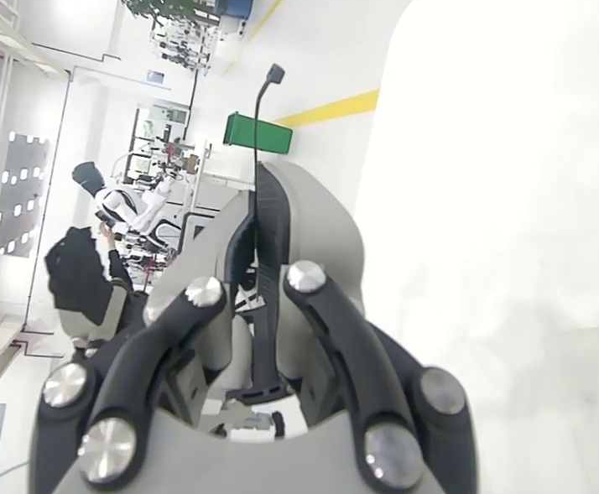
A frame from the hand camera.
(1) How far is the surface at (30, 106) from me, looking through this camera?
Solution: about 5.801 m
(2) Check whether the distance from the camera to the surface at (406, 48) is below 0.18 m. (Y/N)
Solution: N
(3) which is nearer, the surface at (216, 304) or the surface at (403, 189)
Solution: the surface at (216, 304)
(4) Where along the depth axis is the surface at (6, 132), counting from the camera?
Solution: about 5.661 m
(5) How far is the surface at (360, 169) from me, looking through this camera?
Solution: about 1.803 m
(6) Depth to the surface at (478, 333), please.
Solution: about 0.298 m
